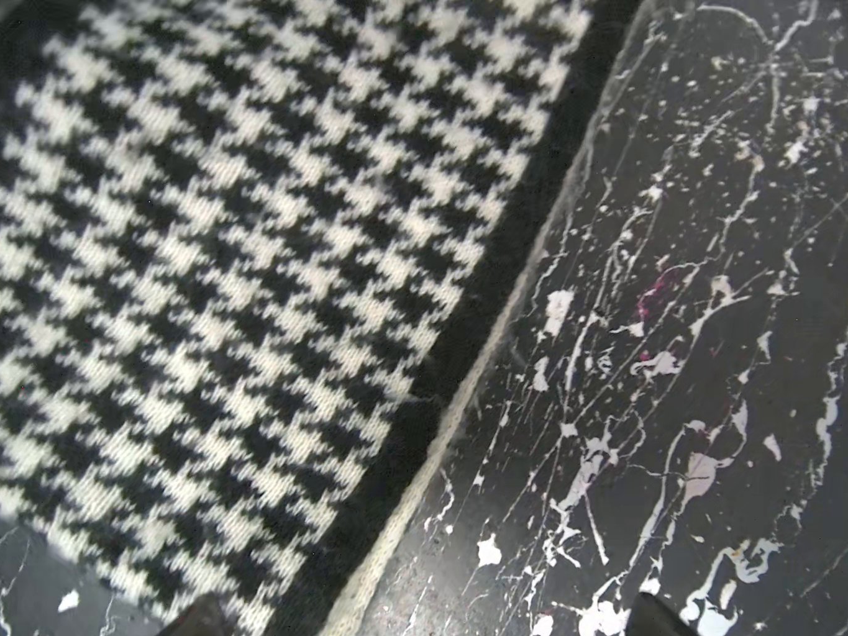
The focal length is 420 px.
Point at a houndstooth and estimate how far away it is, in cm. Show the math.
Position in the image: (237, 271)
Opposite edges: (10, 89), (433, 342)
Apparent span = √((433 − 10)² + (342 − 89)²) = 493 px
Actual span ≈ 19.7 cm
Distance = focal length × actual span ÷ apparent span = 420 × 19.7 ÷ 493 = 16.8 cm
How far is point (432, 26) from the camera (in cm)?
17.5
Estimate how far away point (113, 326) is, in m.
0.17
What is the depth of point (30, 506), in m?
0.17
